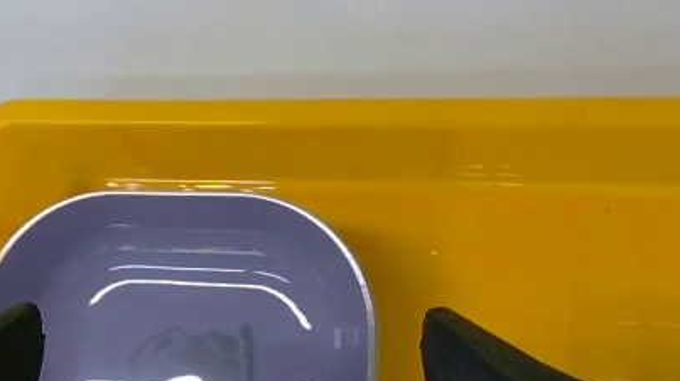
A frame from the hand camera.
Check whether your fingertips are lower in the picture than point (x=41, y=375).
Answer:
no
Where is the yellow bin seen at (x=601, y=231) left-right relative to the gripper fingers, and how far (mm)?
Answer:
147mm right
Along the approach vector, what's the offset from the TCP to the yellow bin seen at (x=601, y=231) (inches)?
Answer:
3.7in
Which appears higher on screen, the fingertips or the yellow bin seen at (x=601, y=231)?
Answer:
the yellow bin seen at (x=601, y=231)
